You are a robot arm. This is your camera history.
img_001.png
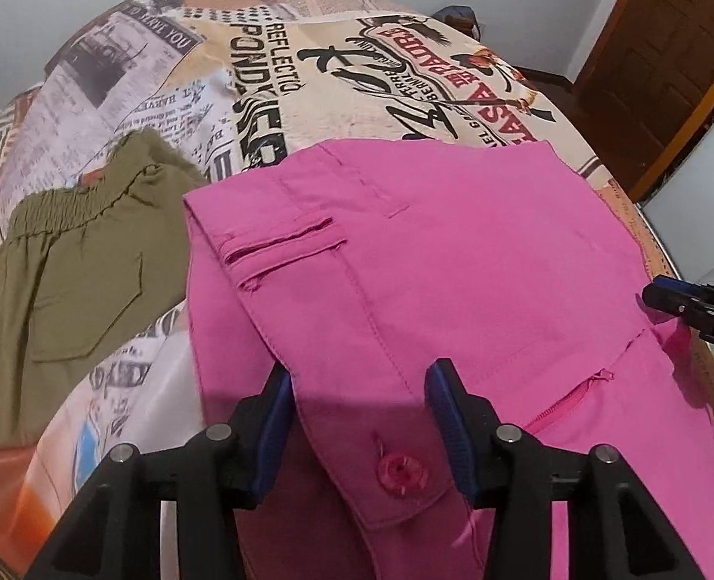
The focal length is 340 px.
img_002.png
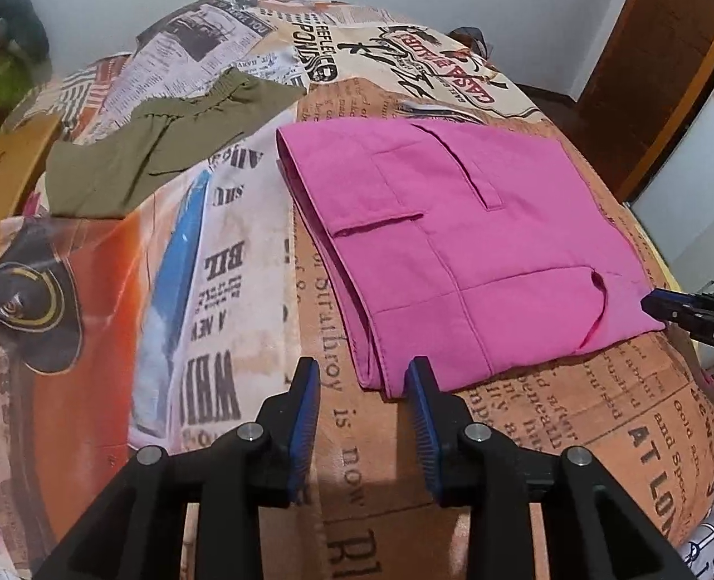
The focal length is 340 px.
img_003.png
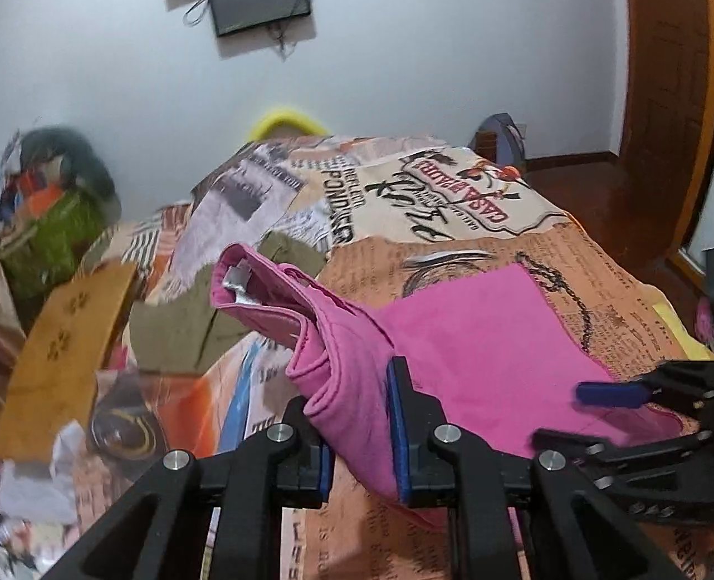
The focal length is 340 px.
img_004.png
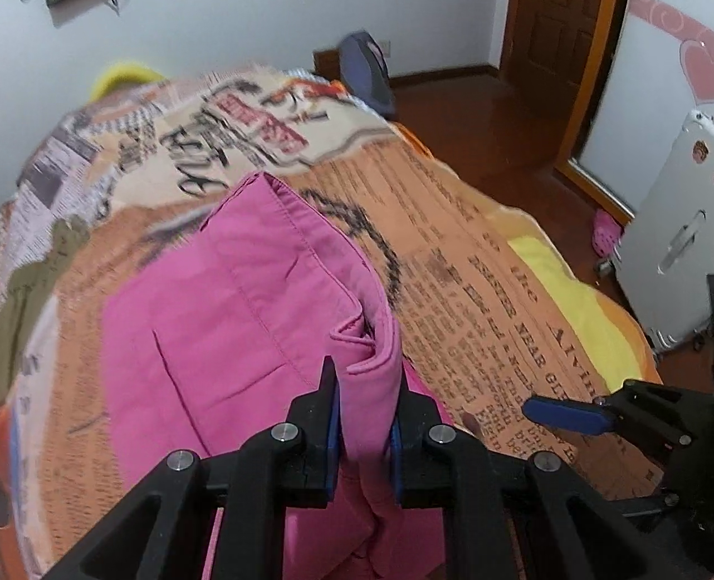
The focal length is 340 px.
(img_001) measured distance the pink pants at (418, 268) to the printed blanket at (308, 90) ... 17.2 centimeters
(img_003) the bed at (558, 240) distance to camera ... 43.0 centimeters
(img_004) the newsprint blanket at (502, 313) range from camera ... 24.2 centimeters
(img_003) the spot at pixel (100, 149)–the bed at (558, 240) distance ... 181.4 centimeters
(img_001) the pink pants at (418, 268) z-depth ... 14.5 centimeters
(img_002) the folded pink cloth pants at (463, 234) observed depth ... 16.9 centimeters
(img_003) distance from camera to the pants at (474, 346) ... 27.8 centimeters
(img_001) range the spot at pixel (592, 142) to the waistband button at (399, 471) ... 196.2 centimeters
